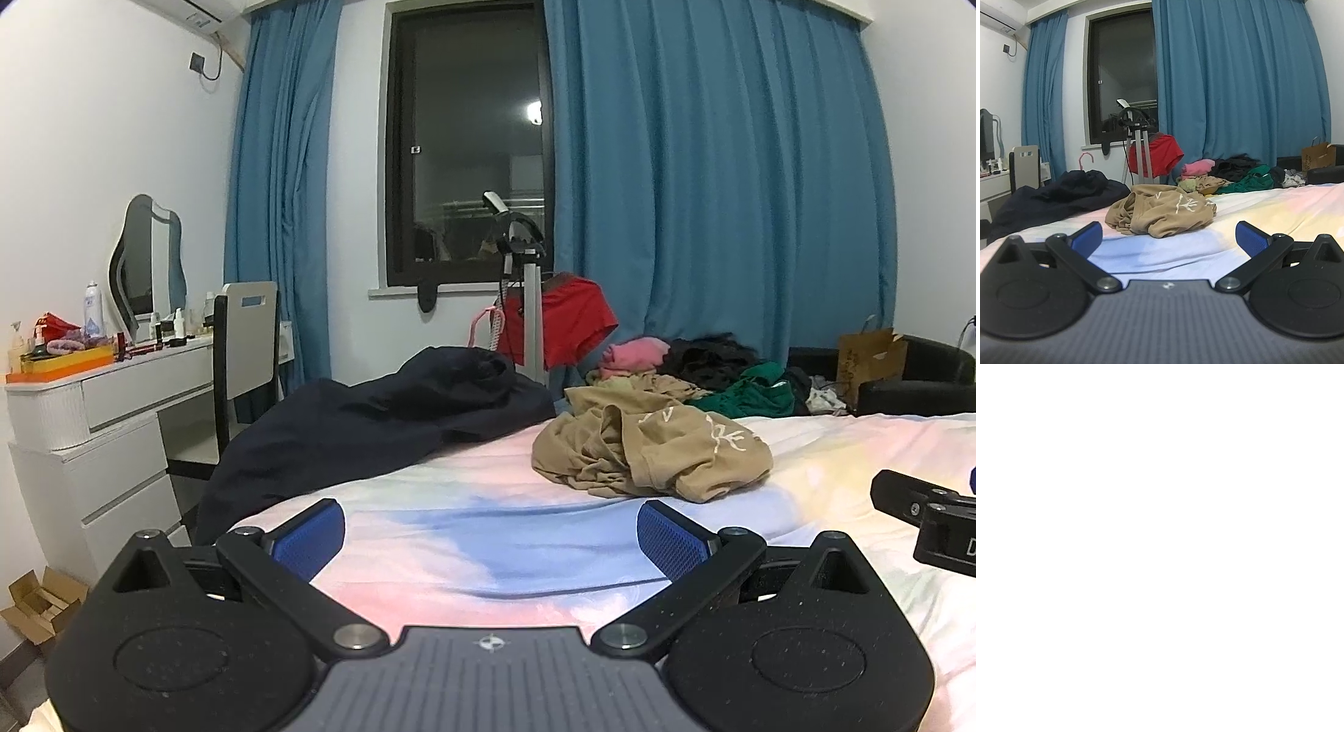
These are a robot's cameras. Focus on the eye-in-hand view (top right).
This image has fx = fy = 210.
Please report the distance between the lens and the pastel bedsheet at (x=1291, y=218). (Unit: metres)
about 0.471 metres
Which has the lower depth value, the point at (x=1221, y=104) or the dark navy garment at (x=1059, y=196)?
the dark navy garment at (x=1059, y=196)
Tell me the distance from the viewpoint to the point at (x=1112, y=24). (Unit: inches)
about 69.0 inches
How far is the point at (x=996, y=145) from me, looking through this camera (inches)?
about 57.5 inches
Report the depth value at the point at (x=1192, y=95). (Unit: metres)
about 1.590 metres
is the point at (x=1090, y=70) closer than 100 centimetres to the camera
nope
